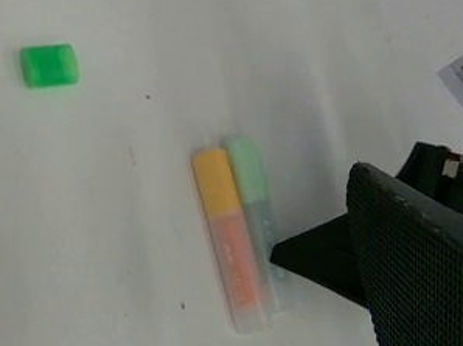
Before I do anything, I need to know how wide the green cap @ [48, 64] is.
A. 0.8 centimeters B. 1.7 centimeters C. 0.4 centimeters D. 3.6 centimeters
D
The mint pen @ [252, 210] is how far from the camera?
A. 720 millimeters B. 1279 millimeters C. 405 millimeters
C
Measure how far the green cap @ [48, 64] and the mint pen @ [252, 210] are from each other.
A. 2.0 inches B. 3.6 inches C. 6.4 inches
C
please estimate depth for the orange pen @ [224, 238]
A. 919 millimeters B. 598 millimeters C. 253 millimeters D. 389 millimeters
D
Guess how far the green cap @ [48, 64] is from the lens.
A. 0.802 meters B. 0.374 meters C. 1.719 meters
B
